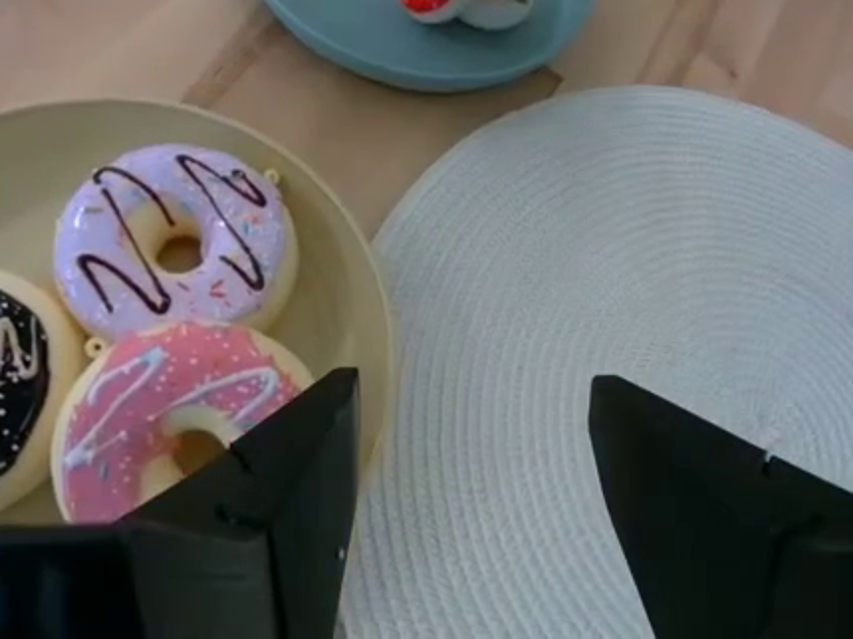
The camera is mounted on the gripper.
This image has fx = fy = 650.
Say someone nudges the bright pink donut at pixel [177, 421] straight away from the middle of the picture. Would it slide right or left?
Left.
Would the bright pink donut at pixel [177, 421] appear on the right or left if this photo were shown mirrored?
Right.
